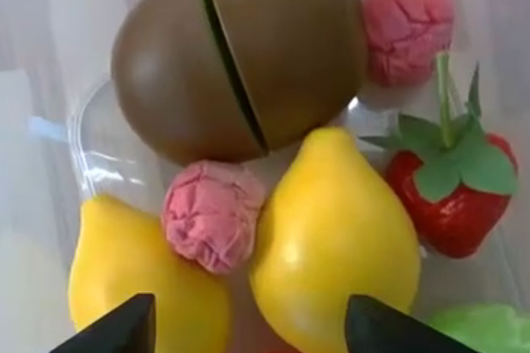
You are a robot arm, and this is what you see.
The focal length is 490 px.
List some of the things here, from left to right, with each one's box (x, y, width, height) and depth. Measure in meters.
pink crumpled ball: [162, 161, 105, 113]; 0.115 m
red toy strawberry: [374, 53, 144, 206]; 0.116 m

